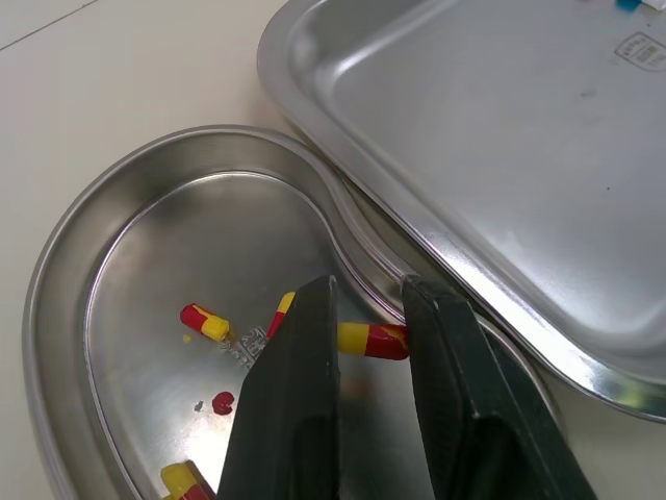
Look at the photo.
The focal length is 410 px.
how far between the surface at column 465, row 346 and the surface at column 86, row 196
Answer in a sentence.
From the surface at column 465, row 346 to the surface at column 86, row 196 it is 12.9 centimeters.
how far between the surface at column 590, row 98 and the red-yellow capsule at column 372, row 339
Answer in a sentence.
From the surface at column 590, row 98 to the red-yellow capsule at column 372, row 339 it is 15.6 centimeters.
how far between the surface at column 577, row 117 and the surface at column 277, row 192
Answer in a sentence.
From the surface at column 577, row 117 to the surface at column 277, row 192 it is 13.0 centimeters.
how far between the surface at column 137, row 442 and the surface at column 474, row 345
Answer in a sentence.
From the surface at column 137, row 442 to the surface at column 474, row 345 it is 10.6 centimeters.
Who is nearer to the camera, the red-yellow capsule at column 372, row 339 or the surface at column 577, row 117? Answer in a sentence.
In the depth comparison of the red-yellow capsule at column 372, row 339 and the surface at column 577, row 117, the closer one is the red-yellow capsule at column 372, row 339.
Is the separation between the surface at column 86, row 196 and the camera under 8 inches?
yes
